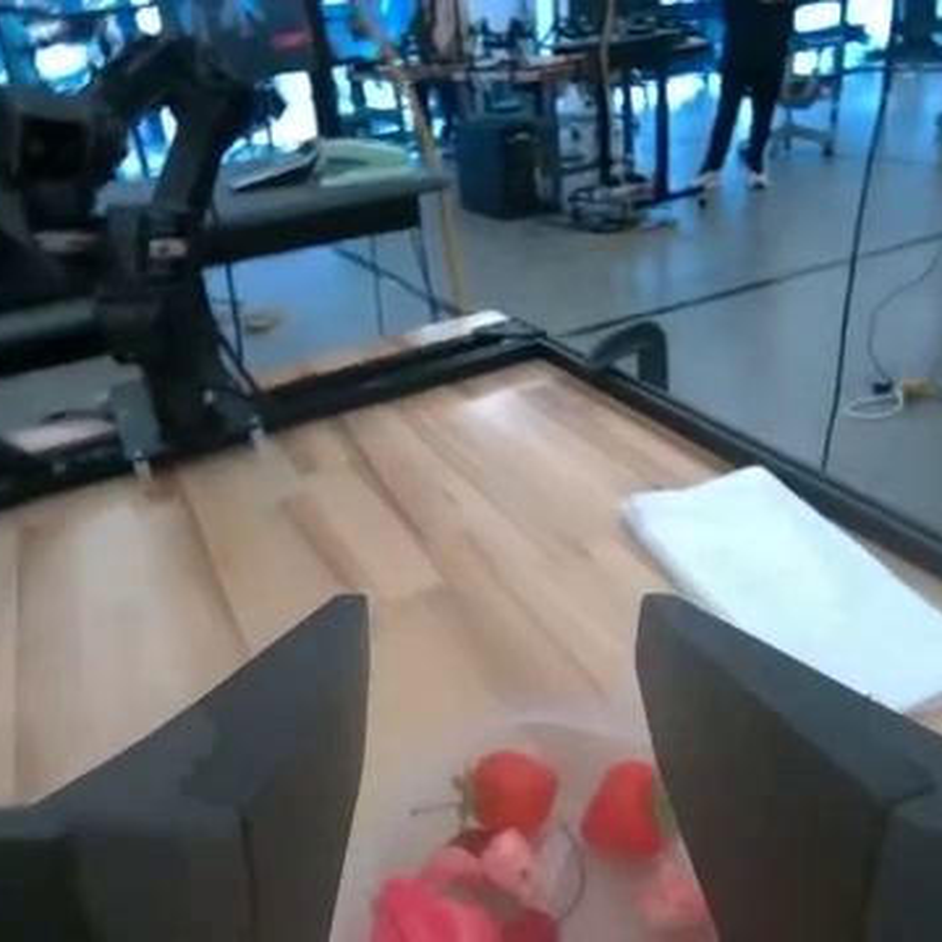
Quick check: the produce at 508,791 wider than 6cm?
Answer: No
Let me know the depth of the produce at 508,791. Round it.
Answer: Estimated at 36cm.
